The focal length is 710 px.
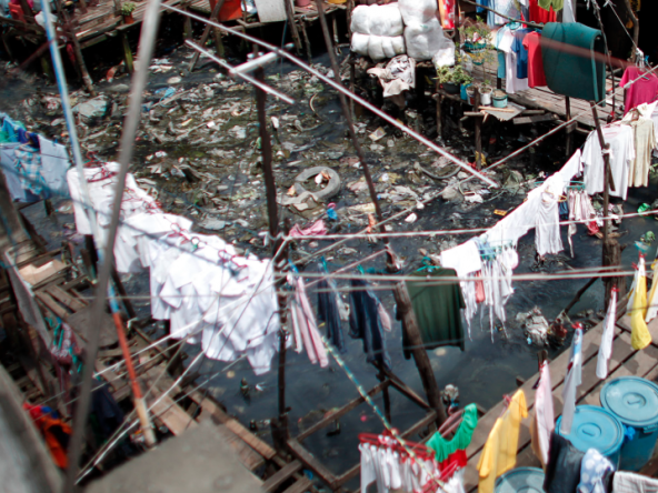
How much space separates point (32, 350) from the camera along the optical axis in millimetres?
10103

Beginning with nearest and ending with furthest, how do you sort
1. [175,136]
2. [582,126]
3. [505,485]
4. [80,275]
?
1. [505,485]
2. [80,275]
3. [582,126]
4. [175,136]

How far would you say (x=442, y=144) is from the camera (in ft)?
51.7

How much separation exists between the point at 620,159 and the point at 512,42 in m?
3.93

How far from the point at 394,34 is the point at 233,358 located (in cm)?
943

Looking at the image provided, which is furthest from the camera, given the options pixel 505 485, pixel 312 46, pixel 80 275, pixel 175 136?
pixel 312 46

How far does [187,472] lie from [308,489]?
6.13 m

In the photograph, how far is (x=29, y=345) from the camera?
10.3 meters

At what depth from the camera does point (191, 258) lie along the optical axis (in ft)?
25.6

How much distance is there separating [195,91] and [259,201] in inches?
223

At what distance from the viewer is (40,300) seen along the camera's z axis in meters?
9.30

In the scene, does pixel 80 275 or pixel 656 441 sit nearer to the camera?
pixel 656 441

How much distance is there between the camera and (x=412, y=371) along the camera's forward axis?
37.5ft

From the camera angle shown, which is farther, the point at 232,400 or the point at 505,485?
the point at 232,400

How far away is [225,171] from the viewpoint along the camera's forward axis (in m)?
15.7

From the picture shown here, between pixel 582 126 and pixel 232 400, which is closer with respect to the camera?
pixel 232 400

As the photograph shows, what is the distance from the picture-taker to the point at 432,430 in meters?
8.70

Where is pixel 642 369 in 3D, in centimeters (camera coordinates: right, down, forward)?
(407, 158, 922)

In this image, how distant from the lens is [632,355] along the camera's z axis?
9351mm

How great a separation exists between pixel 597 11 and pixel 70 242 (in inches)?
354

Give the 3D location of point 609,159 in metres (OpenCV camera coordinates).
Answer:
(3.93, -1.22, 9.76)

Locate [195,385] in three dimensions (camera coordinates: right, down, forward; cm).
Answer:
(-165, 171, 909)

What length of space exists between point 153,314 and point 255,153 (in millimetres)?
8538
